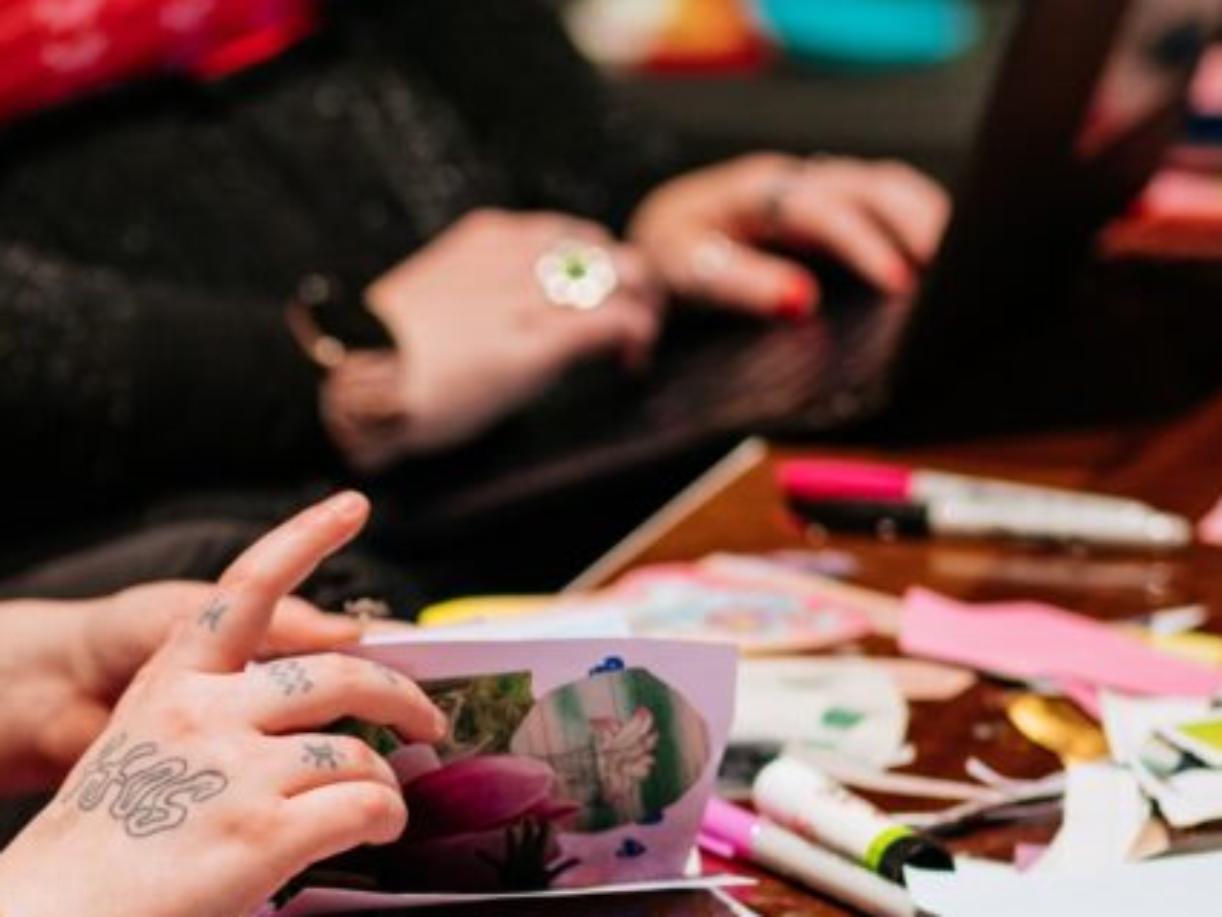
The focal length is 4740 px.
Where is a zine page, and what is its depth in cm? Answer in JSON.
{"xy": [544, 766], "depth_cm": 129.5}
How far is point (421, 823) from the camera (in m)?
1.30
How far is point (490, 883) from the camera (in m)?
1.31
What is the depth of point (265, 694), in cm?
128.1
